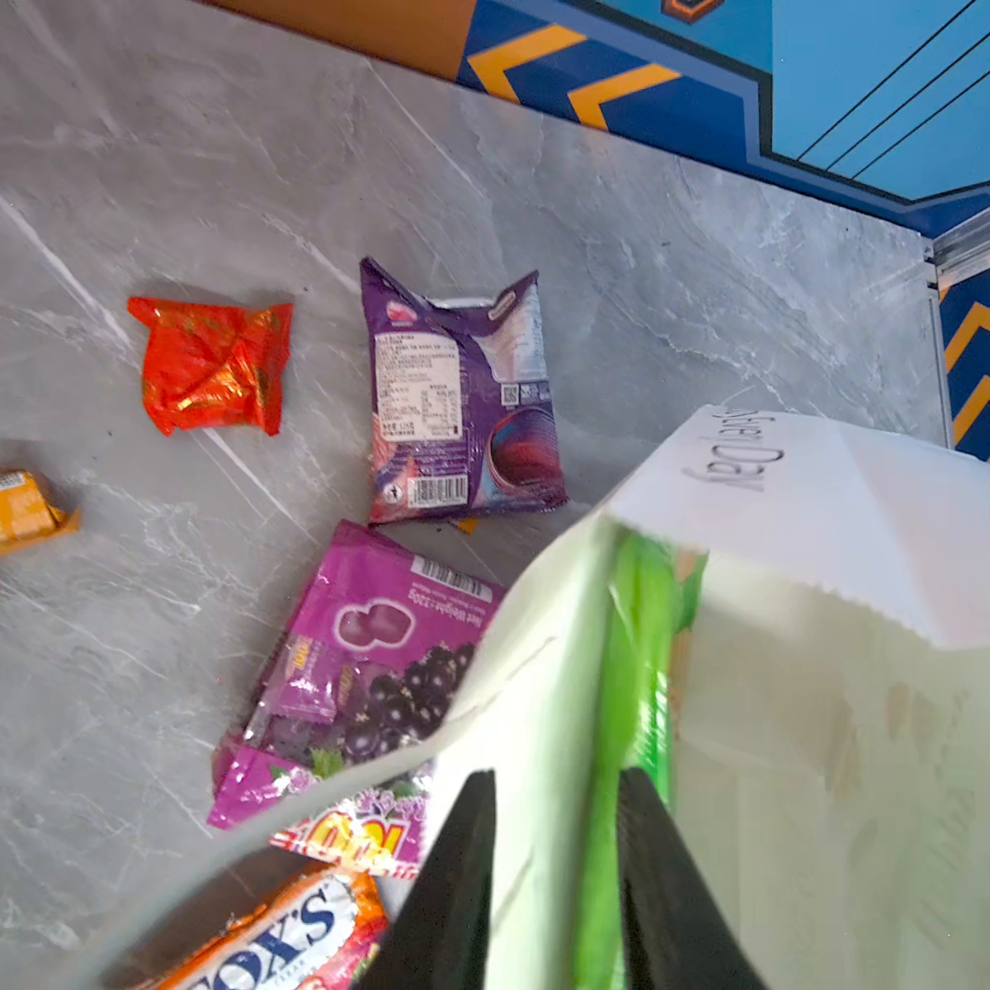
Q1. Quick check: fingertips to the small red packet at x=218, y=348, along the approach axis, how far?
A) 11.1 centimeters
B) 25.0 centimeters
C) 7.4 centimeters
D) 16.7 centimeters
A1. B

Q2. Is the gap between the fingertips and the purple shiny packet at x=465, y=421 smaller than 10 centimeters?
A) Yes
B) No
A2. B

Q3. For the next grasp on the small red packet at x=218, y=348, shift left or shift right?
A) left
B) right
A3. A

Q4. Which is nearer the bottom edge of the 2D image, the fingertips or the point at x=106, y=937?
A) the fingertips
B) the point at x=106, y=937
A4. B

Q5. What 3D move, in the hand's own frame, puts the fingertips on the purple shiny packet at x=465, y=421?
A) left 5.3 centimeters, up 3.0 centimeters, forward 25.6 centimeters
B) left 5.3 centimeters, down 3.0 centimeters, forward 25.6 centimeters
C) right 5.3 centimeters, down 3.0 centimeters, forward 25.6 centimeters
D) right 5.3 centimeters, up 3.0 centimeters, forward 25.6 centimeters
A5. B

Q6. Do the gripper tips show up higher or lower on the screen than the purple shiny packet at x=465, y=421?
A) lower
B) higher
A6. A

